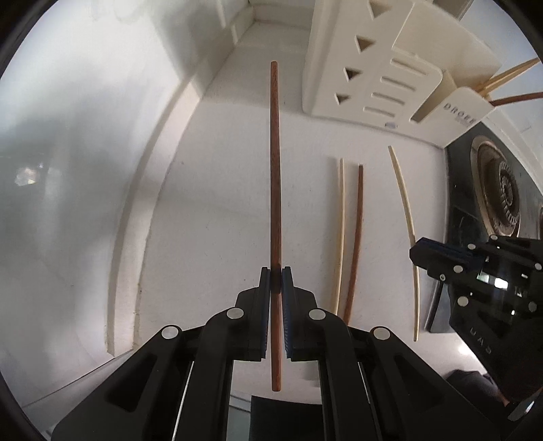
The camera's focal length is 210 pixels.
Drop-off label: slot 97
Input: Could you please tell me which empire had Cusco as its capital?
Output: The Inca Empire
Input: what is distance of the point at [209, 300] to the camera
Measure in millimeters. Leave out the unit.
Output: 185
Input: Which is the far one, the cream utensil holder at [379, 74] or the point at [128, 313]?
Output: point at [128, 313]
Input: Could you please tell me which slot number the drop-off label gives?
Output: The drop-off label gives slot 97.
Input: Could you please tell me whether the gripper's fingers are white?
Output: No, the gripper's fingers are black.
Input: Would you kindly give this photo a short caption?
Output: Black gripper with a dark brown stick
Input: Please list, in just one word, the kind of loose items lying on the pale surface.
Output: Sticks
